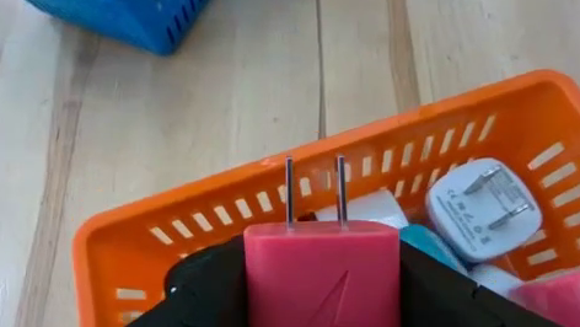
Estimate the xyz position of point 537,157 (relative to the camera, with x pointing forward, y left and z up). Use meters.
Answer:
(0.135, -0.084, 0.002)

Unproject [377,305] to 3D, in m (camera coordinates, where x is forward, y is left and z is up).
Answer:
(0.077, -0.017, -0.028)

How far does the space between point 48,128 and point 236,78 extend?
0.322 feet

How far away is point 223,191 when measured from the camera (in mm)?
117

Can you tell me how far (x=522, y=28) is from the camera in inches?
7.74

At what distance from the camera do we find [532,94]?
121 mm

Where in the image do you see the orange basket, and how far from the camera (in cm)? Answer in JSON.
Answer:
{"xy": [134, 257], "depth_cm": 12.2}

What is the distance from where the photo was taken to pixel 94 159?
0.19 metres

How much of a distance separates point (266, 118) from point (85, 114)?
0.303 ft

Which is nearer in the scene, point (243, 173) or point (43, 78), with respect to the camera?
point (243, 173)

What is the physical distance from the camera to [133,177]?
0.18 m

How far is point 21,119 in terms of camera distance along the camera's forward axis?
202mm

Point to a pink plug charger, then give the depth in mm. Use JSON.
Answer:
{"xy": [320, 304], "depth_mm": 76}

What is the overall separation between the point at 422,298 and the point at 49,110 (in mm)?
203

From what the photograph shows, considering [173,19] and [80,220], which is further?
[173,19]

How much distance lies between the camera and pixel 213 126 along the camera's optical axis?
0.625 ft

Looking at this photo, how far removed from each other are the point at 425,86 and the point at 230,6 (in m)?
0.11

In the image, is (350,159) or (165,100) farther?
(165,100)

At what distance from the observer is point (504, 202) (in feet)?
0.41
